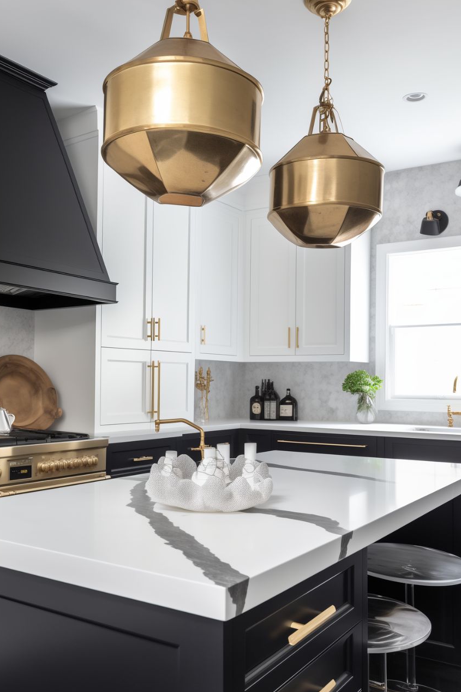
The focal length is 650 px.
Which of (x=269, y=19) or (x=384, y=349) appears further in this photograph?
(x=384, y=349)

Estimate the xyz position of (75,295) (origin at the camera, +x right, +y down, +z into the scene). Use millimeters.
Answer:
(-802, -256, 3373)

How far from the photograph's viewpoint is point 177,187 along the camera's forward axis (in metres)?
1.41

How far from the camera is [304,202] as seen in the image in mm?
1904

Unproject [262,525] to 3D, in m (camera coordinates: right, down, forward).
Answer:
(0.07, 0.39, 1.40)

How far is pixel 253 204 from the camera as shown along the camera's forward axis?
17.2 feet

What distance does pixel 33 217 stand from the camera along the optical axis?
10.7 feet

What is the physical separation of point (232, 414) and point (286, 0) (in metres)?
3.47

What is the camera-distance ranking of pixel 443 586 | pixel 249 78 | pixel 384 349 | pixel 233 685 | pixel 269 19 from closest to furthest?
pixel 233 685 → pixel 249 78 → pixel 443 586 → pixel 269 19 → pixel 384 349

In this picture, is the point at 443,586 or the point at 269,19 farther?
the point at 269,19

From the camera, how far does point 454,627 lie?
243 centimetres

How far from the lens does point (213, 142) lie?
1.30m

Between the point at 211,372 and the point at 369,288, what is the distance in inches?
56.7

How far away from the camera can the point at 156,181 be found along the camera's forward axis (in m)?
1.40

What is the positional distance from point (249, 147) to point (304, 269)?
146 inches

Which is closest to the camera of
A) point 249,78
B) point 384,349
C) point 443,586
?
point 249,78

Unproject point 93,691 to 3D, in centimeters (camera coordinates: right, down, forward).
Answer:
(-25, 62, 112)

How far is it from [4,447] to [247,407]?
3004mm

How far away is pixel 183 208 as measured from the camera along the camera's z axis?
14.4 ft

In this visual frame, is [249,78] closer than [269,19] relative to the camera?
Yes

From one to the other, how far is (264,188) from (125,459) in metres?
2.53

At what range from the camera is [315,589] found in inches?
50.6

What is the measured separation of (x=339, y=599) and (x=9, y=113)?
2.87 metres
